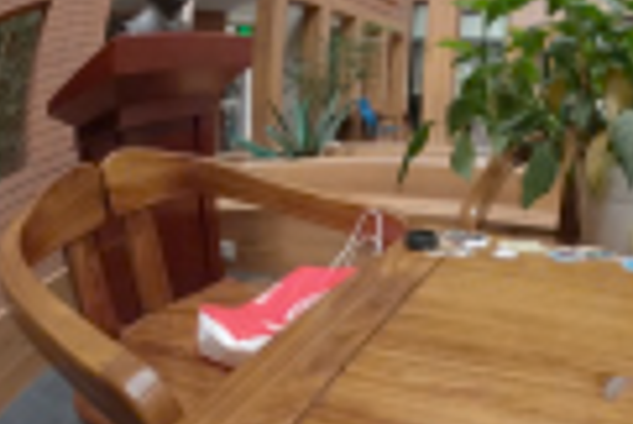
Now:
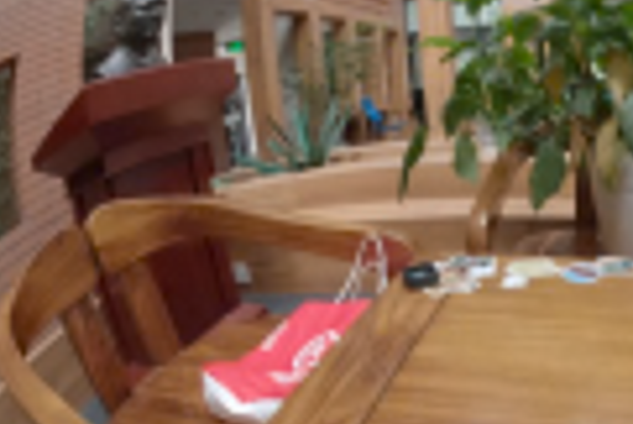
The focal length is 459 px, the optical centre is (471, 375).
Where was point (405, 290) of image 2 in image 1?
[406, 249]
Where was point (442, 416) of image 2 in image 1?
[441, 337]
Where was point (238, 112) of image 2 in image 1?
[236, 97]
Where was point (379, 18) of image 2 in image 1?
[387, 20]
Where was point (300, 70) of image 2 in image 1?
[304, 62]
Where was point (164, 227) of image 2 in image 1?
[174, 180]
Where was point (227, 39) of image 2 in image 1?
[237, 22]
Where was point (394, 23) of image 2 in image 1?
[401, 27]
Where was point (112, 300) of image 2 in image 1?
[106, 255]
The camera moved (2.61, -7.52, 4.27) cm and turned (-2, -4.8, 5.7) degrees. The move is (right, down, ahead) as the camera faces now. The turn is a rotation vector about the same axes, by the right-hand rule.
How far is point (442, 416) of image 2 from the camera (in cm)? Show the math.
In image 1: (441, 337)
Lens distortion: small
Without the rotation = (441, 337) rotated by (2, 4.8, -5.7) degrees = (475, 322)
Parallax in y = 322 − 416 = -94 px
Pixels from centre = 322 − 375 = -53 px
Depth = (focal length × move down − pixels from centre × move ahead) / parallax = (459 × (-7.52) − (-53) × 4.27) / (-94) = (-3451.68 − (-226.31)) / (-94) = -3225.37 / (-94) = 34.3 cm
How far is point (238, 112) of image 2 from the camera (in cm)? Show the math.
In image 1: (236, 97)
Lens distortion: too large to triangulate
Estimated depth ≈ 499.5 cm
